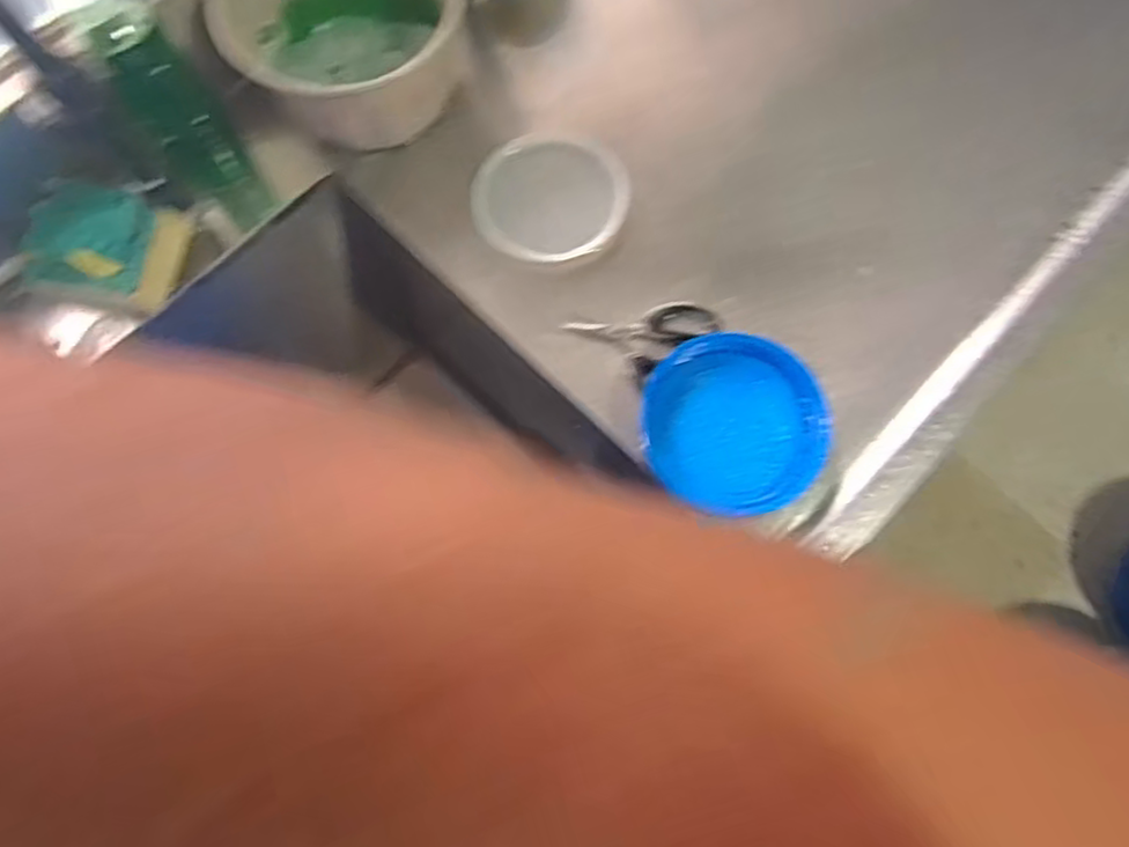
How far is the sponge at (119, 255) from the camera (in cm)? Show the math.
Edge pixels: (28, 226), (184, 265)
Physical size ≈ 11.5 cm
Apparent size = √((184 − 28)² + (265 − 226)²) = 161 px
Focal length ≈ 780 px
Distance = focal length × physical size / apparent size = 780 × 11.5 / 161 = 55.7 cm
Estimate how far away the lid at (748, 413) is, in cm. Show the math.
Edge pixels: (640, 424), (833, 424)
Physical size ≈ 12.8 cm
Apparent size = 833 − 640 = 193 px
Distance = focal length × physical size / apparent size = 780 × 12.8 / 193 = 51.7 cm
